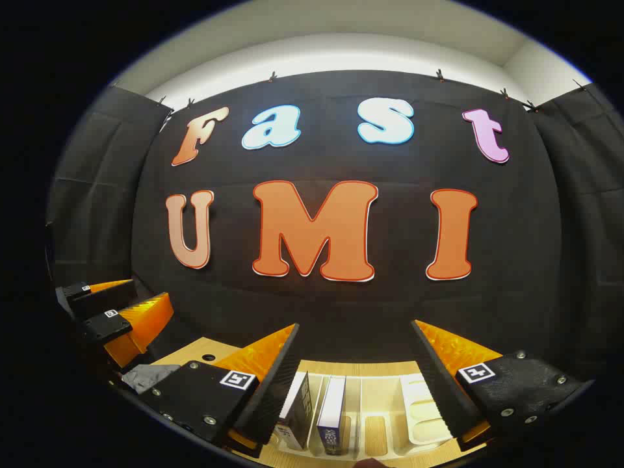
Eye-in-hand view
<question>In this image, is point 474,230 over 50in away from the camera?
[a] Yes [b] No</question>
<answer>b</answer>
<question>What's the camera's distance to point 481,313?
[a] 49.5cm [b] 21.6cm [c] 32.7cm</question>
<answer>a</answer>
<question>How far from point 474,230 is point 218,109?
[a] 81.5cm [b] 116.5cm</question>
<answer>b</answer>
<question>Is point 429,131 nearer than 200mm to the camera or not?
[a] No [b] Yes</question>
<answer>a</answer>
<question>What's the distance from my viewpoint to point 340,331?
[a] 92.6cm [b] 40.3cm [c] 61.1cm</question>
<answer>c</answer>
